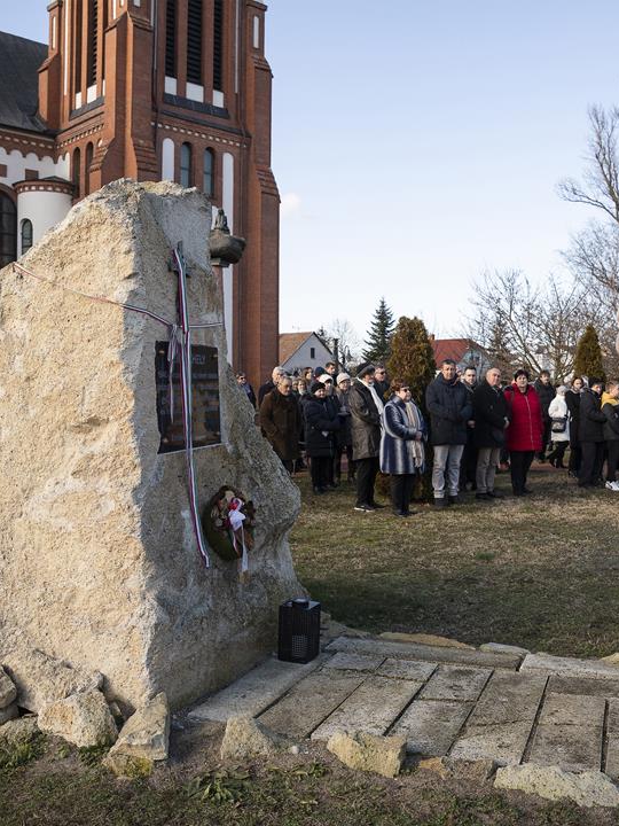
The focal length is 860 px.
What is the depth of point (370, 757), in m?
3.486
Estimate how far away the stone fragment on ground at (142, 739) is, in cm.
357.4
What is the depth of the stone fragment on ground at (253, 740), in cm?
361.9
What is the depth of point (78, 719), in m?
3.818
